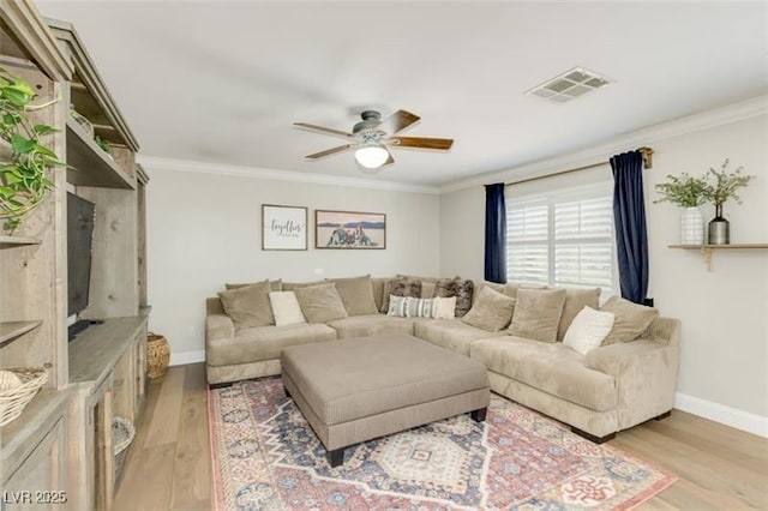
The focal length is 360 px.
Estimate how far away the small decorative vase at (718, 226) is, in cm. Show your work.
Endpoints: (718, 203), (718, 245)
Actual size ≈ 31.9 cm
Apparent size = 245 − 203 = 42 px
Distance = focal length × actual size / apparent size = 360 × 31.9 / 42 = 273.4 cm
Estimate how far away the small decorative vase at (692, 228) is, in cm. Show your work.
Endpoints: (692, 206), (692, 245)
Actual size ≈ 31.1 cm
Apparent size = 245 − 206 = 39 px
Distance = focal length × actual size / apparent size = 360 × 31.1 / 39 = 287.1 cm
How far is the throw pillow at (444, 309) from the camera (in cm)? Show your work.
Endpoints: (432, 308), (455, 308)
Actual size ≈ 30.3 cm
Apparent size = 455 − 432 = 23 px
Distance = focal length × actual size / apparent size = 360 × 30.3 / 23 = 474.3 cm
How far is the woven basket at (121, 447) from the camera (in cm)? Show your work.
Endpoints: (118, 415), (118, 478)
Actual size ≈ 38.5 cm
Apparent size = 478 − 415 = 63 px
Distance = focal length × actual size / apparent size = 360 × 38.5 / 63 = 220.0 cm
